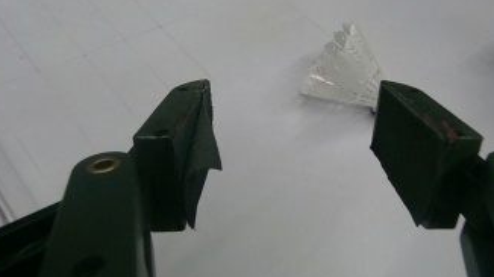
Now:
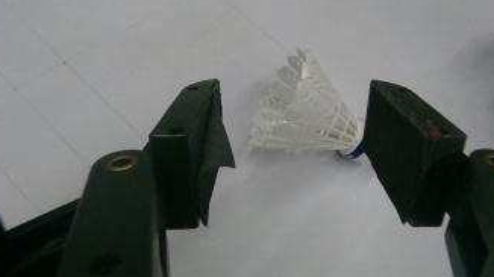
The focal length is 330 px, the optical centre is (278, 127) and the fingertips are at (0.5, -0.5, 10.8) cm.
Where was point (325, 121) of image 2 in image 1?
[361, 85]
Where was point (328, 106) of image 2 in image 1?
[364, 72]
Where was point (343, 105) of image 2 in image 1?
[378, 71]
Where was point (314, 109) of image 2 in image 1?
[352, 74]
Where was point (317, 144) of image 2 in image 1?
[354, 102]
